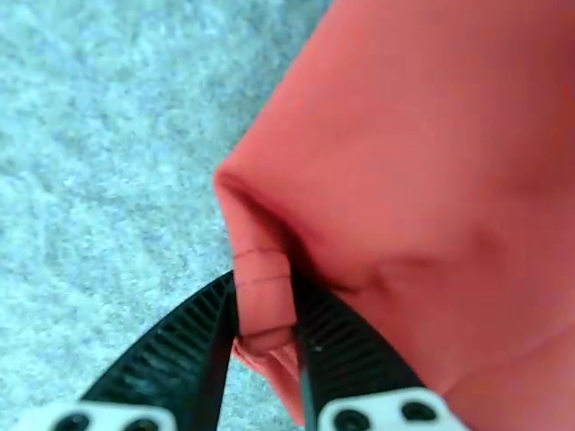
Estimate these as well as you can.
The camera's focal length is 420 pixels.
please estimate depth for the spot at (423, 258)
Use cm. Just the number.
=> 13
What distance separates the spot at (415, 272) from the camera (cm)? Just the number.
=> 14
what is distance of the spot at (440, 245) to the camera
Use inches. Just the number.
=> 5
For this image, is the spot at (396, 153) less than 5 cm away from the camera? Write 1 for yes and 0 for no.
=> 0
